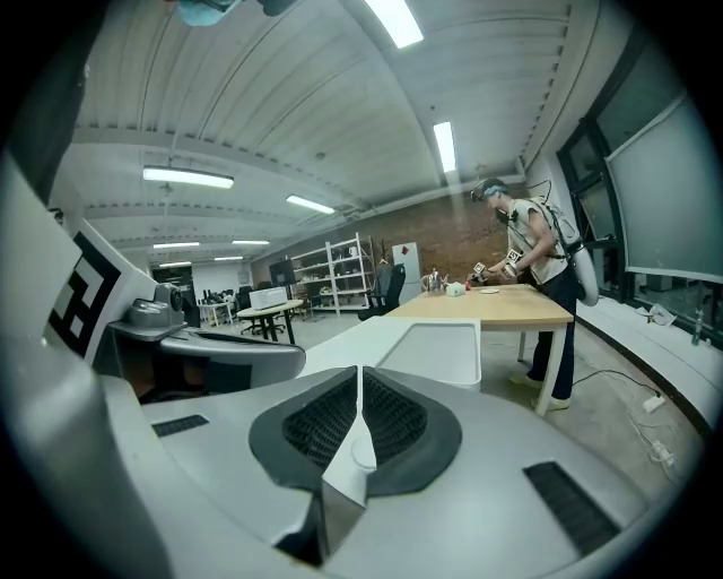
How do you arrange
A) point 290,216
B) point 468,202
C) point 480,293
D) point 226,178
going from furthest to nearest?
point 290,216 → point 468,202 → point 226,178 → point 480,293

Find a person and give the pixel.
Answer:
(532, 243)

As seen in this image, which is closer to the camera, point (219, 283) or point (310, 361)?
point (310, 361)

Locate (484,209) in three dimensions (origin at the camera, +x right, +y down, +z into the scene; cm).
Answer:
(255.8, -156.6, 295.3)

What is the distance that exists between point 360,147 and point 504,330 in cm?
269.8

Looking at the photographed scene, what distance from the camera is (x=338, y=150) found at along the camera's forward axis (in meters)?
2.10

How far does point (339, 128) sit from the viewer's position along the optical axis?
165.2cm

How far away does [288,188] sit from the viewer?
2859mm

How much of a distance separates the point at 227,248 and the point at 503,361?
7.32 metres

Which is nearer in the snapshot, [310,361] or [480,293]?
[310,361]

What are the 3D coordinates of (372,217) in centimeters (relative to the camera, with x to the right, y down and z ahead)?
(29.2, -177.0, 432.6)

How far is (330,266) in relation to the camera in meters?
4.37

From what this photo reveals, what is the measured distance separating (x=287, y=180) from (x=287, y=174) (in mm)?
115

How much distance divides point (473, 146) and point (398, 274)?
96.83 inches

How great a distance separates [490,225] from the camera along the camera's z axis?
9.608ft

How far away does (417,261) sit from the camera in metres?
3.32

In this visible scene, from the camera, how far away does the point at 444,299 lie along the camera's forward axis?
4.046 feet

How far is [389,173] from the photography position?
2896mm

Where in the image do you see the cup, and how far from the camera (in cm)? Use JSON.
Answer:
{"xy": [455, 290], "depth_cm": 125.9}
